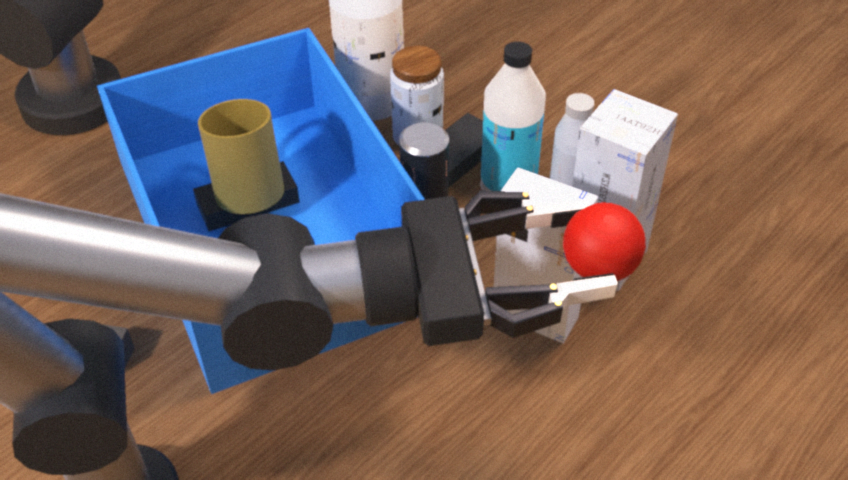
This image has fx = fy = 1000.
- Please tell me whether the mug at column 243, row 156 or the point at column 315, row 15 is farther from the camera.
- The point at column 315, row 15.
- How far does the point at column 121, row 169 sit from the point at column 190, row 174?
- 3.5 inches.
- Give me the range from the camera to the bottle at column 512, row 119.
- 42.9 inches.
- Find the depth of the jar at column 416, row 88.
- 46.1 inches.
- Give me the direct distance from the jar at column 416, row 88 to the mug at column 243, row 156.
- 8.9 inches.
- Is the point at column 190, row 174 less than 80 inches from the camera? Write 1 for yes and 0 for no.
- 1
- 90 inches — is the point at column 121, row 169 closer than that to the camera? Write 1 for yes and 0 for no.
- 1
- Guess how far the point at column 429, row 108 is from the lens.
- 47.1 inches.
